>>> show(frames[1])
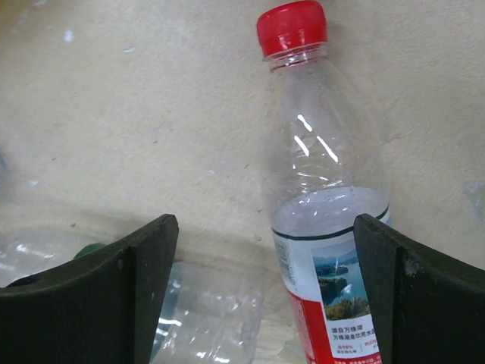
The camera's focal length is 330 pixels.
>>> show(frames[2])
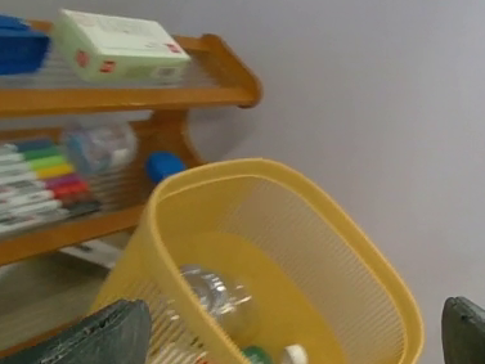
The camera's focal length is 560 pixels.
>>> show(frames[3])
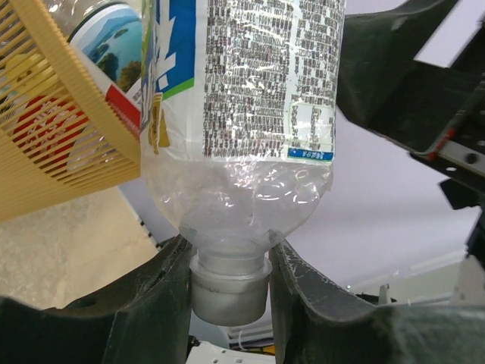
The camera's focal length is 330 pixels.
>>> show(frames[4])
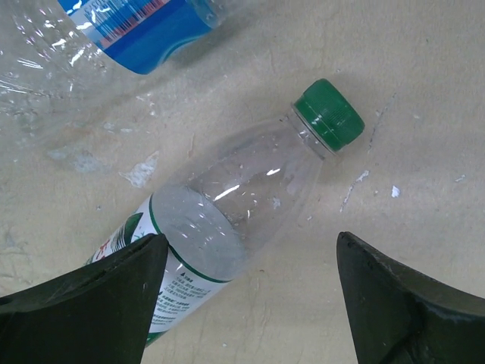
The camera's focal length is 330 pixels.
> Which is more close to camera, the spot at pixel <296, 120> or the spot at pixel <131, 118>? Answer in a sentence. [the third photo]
Of the two, the spot at pixel <296, 120> and the spot at pixel <131, 118>, the one nearest the camera is the spot at pixel <296, 120>.
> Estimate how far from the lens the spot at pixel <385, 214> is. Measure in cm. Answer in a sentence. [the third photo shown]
From where the picture was taken, the spot at pixel <385, 214> is about 66.4 centimetres away.
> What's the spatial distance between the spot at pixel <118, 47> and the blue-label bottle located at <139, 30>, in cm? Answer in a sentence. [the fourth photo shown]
From the spot at pixel <118, 47> to the blue-label bottle located at <139, 30> it is 1.1 centimetres.
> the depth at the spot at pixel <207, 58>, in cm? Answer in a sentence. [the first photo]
The z-distance from the camera to the spot at pixel <207, 58> is 19.1 centimetres.
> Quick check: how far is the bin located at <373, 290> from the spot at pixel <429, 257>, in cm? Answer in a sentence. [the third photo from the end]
The spot at pixel <429, 257> lies at a distance from the bin located at <373, 290> of about 11.9 centimetres.
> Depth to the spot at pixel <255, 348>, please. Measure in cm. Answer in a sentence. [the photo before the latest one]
The distance between the lens and the spot at pixel <255, 348> is 74.8 centimetres.
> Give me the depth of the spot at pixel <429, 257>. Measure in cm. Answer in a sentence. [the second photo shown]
The spot at pixel <429, 257> sits 63.3 centimetres from the camera.
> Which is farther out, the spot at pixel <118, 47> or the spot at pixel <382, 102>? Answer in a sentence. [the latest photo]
Of the spot at pixel <118, 47> and the spot at pixel <382, 102>, the one farther from the camera is the spot at pixel <382, 102>.
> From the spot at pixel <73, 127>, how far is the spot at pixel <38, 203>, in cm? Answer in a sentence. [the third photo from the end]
The vector from the spot at pixel <73, 127> to the spot at pixel <38, 203> has a length of 9.9 centimetres.
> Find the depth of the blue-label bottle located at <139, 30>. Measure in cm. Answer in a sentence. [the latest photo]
Along the camera's viewing axis, the blue-label bottle located at <139, 30> is 12.8 centimetres out.
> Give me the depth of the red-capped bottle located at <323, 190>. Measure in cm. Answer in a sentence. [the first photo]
The photo places the red-capped bottle located at <323, 190> at a depth of 15.0 centimetres.
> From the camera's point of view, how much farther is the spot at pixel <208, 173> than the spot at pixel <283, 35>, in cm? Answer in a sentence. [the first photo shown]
The camera's distance to the spot at pixel <208, 173> is greater than its distance to the spot at pixel <283, 35> by 7.2 centimetres.
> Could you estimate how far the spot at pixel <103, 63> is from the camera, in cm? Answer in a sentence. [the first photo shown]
From the lens, the spot at pixel <103, 63> is about 20.2 centimetres away.
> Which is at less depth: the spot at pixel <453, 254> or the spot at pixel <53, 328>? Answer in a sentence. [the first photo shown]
From the camera's viewpoint, the closer of the spot at pixel <453, 254> and the spot at pixel <53, 328> is the spot at pixel <53, 328>.
